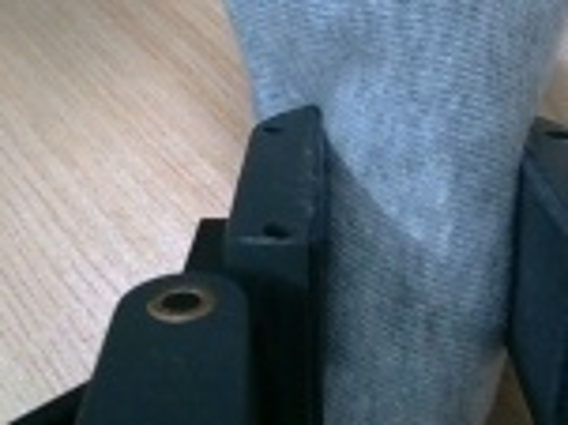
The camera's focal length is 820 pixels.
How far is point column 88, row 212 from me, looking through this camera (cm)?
15.2 centimeters
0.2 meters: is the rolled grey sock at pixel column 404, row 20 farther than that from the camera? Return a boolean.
false
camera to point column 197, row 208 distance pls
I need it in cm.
14.2 centimeters
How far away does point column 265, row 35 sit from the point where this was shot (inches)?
3.6 inches
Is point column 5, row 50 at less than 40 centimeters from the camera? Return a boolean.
true
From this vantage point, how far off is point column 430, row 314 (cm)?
8.3 centimeters
